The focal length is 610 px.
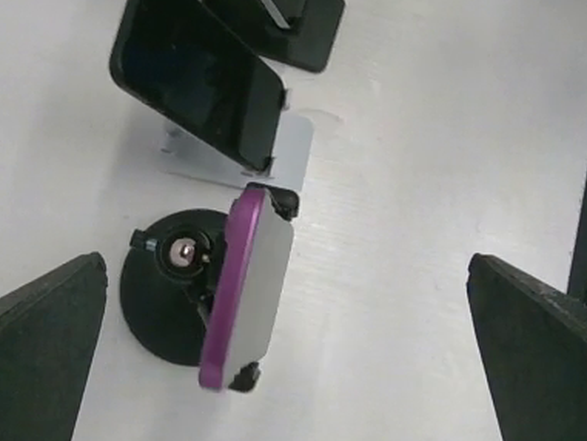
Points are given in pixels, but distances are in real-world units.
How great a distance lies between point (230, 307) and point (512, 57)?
0.408 meters

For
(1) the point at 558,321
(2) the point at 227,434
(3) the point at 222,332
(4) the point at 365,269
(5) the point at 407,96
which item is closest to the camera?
(1) the point at 558,321

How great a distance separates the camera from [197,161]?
45.7 cm

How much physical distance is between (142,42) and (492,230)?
0.999 feet

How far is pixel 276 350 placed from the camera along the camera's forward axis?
44.2 centimetres

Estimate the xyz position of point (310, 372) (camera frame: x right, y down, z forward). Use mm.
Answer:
(12, 109, 441)

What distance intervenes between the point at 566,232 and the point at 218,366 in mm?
376

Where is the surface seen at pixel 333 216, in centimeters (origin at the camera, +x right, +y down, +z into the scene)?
(3.1, -0.3, 46.5)

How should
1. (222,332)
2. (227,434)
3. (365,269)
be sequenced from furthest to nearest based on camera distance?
(365,269) → (227,434) → (222,332)

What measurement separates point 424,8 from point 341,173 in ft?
0.543

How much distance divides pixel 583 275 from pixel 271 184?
25.7 cm

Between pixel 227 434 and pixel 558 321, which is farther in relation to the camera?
pixel 227 434

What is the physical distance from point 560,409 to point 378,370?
13.95 inches

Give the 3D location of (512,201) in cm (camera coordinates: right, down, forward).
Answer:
(17.5, -1.6, 48.2)

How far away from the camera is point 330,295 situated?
0.453 meters

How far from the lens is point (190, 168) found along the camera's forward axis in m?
0.456

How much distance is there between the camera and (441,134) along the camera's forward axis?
48.7 centimetres

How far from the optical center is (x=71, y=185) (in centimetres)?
45.0

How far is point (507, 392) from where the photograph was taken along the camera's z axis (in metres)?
0.125

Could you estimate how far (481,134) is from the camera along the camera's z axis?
490 millimetres

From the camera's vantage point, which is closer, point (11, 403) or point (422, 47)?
point (11, 403)

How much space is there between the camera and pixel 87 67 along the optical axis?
18.45 inches

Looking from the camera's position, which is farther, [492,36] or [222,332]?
[492,36]
